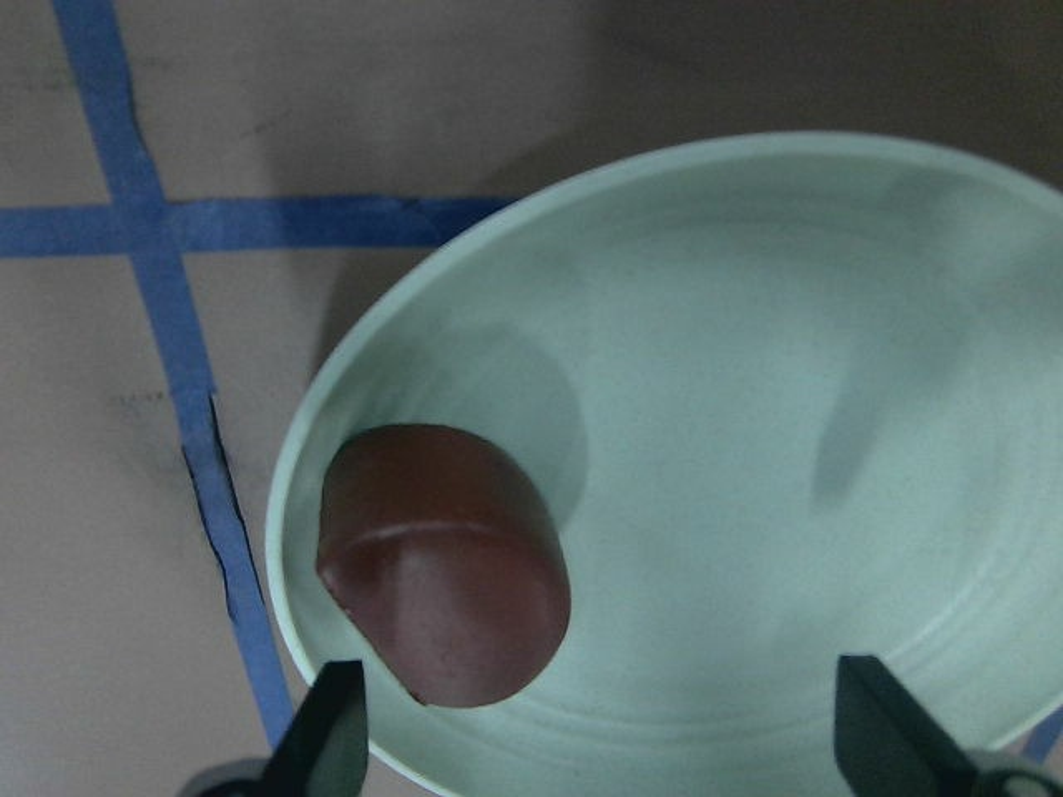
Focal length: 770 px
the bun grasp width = 6.3 centimeters
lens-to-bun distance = 14.2 centimeters
